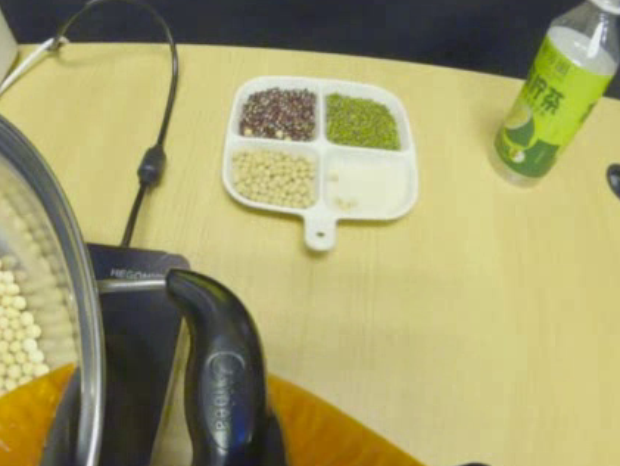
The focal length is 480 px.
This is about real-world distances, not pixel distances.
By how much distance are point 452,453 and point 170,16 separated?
0.622 metres

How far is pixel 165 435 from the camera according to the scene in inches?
9.25

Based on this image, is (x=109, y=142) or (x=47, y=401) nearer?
(x=47, y=401)

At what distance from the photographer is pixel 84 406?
0.337 ft

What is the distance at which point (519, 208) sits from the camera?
15.86 inches

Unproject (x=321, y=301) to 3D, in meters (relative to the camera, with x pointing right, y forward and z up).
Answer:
(0.010, 0.327, -0.053)

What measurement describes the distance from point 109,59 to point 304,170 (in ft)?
0.904

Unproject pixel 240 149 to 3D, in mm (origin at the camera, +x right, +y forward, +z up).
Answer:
(-56, 380, 77)

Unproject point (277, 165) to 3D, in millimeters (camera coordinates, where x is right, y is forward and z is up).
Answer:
(-25, 376, 61)

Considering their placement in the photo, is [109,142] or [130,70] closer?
[109,142]

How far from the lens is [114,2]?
1.636 ft

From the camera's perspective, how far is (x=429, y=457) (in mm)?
276

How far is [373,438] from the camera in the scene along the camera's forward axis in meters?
0.106

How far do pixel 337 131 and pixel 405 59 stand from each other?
0.301m

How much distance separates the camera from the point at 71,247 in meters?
0.120

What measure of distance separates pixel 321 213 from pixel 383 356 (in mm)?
124

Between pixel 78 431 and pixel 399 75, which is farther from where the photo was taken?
pixel 399 75

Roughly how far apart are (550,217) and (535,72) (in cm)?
14.7

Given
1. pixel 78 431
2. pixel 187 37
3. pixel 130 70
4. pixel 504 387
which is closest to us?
pixel 78 431

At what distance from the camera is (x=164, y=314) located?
0.259 meters

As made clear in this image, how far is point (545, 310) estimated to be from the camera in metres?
0.350

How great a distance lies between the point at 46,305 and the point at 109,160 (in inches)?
9.77

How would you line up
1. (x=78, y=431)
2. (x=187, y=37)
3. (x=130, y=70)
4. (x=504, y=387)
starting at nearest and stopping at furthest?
(x=78, y=431)
(x=504, y=387)
(x=130, y=70)
(x=187, y=37)
